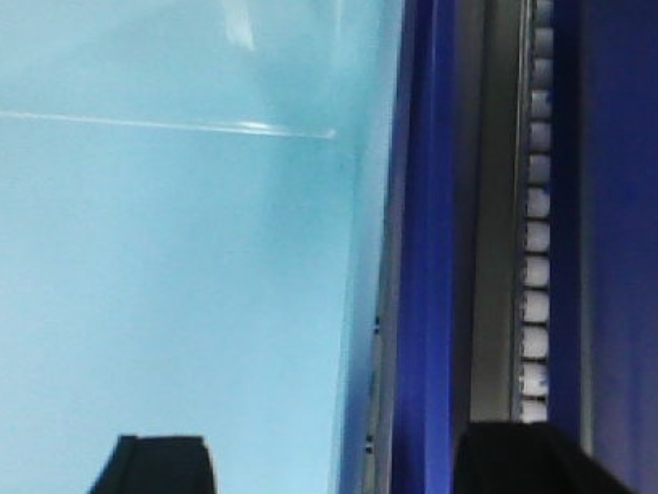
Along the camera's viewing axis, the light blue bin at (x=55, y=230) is 0.228 meters out.
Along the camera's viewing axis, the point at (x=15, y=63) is 0.233 meters out.
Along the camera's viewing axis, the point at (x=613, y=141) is 0.233 meters out.
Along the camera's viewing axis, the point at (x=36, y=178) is 0.234 meters out.
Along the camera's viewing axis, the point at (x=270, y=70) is 0.221 meters out.
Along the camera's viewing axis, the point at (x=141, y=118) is 0.240 meters out.
